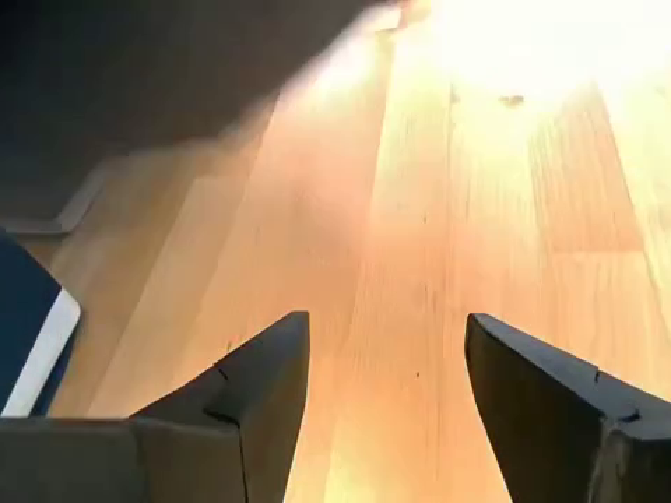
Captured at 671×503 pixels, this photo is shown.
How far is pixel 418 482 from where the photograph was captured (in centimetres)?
19.1

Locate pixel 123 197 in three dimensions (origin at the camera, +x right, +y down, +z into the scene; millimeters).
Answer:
(-165, -42, 351)

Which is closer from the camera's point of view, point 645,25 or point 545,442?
point 545,442

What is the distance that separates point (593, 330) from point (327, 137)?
0.713 ft

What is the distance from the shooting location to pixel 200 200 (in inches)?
12.93

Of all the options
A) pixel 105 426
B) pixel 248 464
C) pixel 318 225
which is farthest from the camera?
pixel 318 225

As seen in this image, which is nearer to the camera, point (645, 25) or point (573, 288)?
point (573, 288)

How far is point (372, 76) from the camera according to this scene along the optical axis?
0.37m

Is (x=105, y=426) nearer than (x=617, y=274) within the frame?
Yes

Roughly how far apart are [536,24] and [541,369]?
38.3cm

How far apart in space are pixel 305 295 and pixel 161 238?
123 millimetres

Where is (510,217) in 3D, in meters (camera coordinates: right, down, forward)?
(0.101, -0.020, 0.261)

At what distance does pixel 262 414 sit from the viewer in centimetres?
6.9

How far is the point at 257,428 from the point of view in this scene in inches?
2.66

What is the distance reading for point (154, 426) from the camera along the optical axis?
0.04m

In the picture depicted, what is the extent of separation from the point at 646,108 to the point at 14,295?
15.41 inches

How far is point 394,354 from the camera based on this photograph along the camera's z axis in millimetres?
227

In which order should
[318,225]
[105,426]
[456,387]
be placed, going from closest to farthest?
[105,426] → [456,387] → [318,225]

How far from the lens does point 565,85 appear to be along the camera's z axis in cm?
31.7

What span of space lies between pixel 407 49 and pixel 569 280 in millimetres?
249

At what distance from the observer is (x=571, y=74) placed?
0.32m

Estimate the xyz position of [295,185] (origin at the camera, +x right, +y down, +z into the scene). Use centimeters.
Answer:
(-2.8, -4.6, 31.5)

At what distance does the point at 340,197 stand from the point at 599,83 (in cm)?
19.6
